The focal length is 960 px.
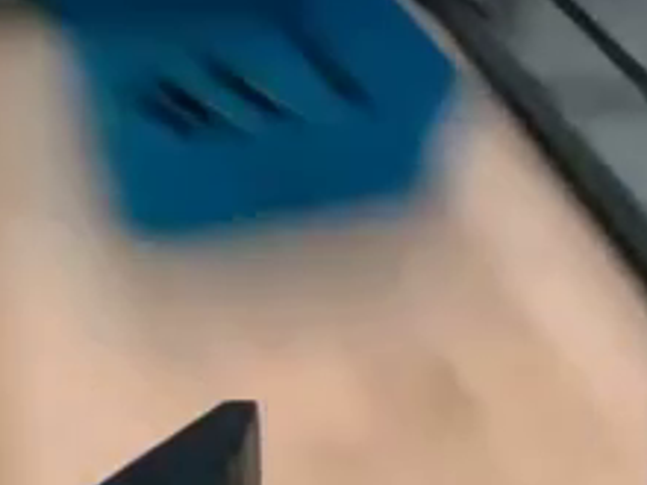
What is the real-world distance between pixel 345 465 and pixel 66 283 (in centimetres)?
15.7

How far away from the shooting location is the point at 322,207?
47.8cm

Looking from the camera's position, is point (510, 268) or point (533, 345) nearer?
point (533, 345)

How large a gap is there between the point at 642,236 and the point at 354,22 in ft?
0.746

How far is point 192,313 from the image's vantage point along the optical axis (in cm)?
43.1

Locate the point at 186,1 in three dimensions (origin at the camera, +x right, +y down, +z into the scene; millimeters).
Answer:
(-89, -158, 637)

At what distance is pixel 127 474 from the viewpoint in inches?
3.34

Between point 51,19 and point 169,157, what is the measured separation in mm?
241

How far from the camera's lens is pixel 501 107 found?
579mm

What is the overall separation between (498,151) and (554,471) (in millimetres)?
221

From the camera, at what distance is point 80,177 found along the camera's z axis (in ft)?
1.633

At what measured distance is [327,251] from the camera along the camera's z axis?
469 mm

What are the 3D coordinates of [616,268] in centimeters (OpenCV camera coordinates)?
(14.7, 1.3, 47.3)

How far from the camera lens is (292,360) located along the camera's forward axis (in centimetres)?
41.3

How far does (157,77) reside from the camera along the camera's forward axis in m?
0.571

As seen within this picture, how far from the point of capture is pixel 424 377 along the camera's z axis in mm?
410

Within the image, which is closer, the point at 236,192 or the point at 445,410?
the point at 445,410

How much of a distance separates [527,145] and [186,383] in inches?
10.19

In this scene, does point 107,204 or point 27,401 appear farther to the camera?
point 107,204

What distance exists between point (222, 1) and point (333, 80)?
113 mm

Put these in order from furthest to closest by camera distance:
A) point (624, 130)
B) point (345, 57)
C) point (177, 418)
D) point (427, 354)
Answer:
point (624, 130)
point (345, 57)
point (427, 354)
point (177, 418)

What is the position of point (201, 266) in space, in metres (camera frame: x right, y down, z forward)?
(-0.057, 0.011, 0.453)

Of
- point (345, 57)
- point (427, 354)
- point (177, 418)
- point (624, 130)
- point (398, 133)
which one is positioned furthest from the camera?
point (624, 130)
